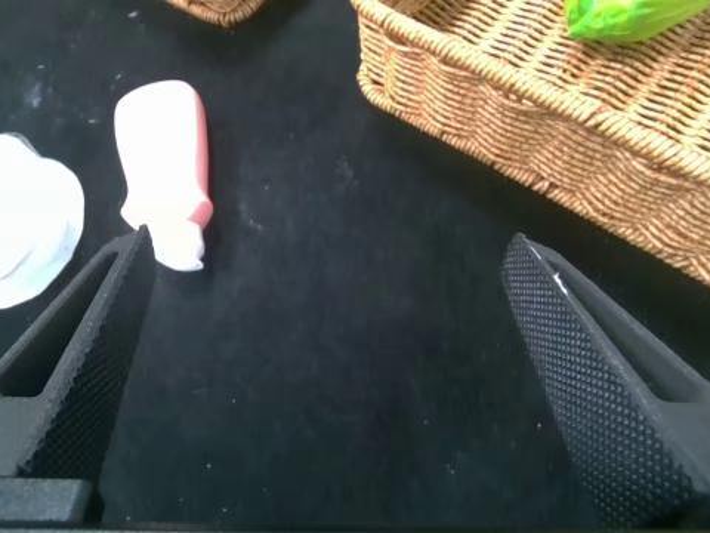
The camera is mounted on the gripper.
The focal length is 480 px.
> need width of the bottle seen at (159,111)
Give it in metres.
0.048 metres
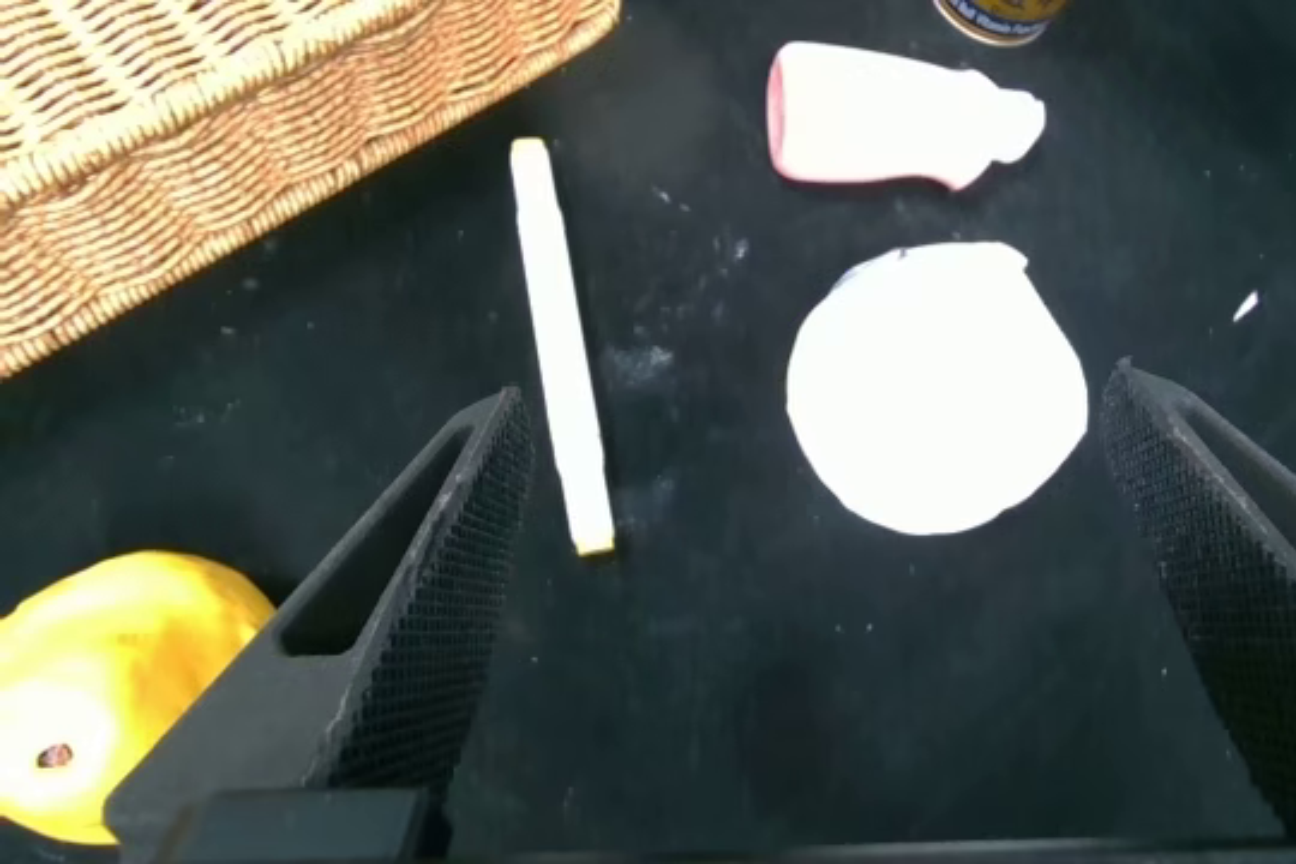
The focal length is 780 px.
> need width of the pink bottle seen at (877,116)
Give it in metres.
0.049 metres
